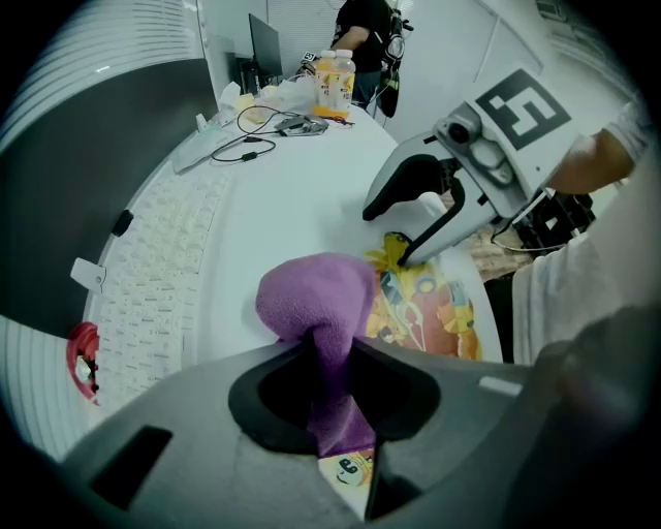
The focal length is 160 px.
The surface at (460,343) and the surface at (302,207) are 0.233 m apart.
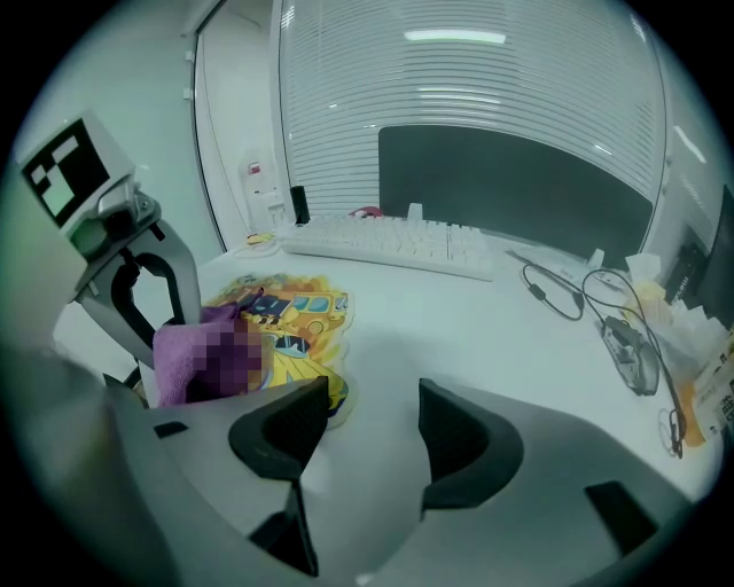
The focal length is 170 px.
The surface at (449,289) and the surface at (379,278) are 0.092 m apart.
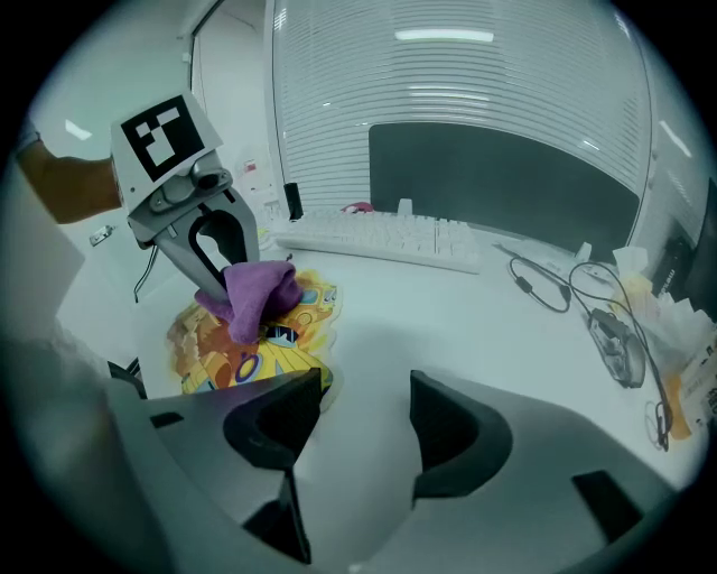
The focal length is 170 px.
The surface at (351,266) and the surface at (325,247) are 0.070 m apart.
